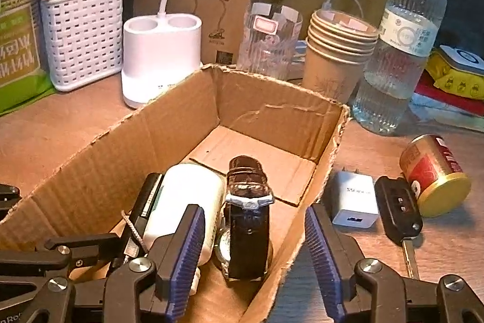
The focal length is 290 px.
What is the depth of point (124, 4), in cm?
32.2
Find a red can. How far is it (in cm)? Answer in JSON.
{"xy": [437, 175], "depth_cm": 20.7}
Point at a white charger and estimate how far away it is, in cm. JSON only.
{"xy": [352, 201], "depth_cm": 21.1}
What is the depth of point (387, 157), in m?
0.289
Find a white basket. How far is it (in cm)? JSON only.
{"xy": [81, 35], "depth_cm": 26.3}
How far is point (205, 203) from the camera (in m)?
0.167
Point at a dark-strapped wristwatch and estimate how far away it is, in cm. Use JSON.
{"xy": [247, 213], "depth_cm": 14.1}
